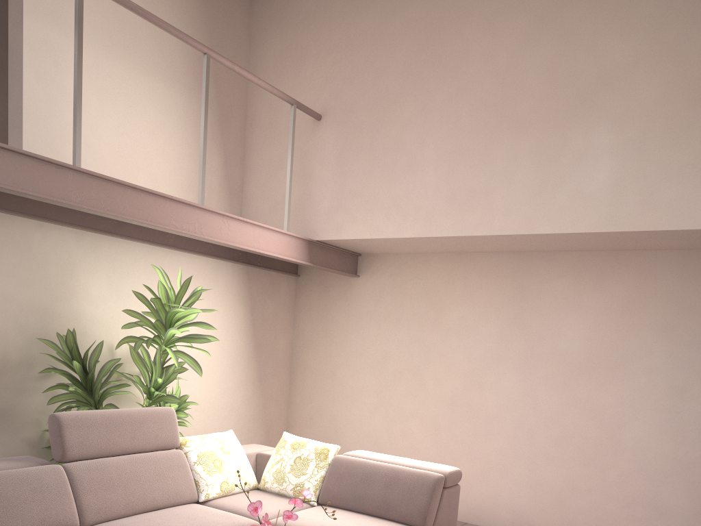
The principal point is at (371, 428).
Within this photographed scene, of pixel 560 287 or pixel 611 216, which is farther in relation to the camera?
pixel 560 287

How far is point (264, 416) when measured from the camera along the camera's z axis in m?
5.92

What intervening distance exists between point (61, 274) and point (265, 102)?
2.39 m

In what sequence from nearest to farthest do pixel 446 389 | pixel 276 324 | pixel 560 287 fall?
pixel 560 287 → pixel 446 389 → pixel 276 324

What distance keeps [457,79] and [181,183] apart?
2218 millimetres

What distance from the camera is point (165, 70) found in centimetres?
460

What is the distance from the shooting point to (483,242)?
4556mm

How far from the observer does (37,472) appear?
306 cm

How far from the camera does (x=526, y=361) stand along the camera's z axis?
490cm

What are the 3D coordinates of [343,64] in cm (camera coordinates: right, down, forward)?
(-22, -282, 480)

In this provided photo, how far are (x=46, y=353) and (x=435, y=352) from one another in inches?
116

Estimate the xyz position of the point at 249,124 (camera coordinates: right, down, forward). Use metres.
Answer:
(-1.05, -2.62, 5.33)

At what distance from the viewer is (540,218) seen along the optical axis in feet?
13.4

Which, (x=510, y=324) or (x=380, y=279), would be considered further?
(x=380, y=279)

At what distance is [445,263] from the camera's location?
5196 millimetres

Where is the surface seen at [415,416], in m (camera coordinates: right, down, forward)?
(0.38, -0.11, 5.45)

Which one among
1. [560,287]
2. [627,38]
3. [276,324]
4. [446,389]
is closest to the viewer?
[627,38]

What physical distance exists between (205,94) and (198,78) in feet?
3.73

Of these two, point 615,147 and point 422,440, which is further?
point 422,440

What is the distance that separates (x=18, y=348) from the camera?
3.87 m

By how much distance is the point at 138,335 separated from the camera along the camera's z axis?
4607 mm

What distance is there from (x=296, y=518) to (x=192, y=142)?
3854 millimetres

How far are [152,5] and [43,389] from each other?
2857 mm
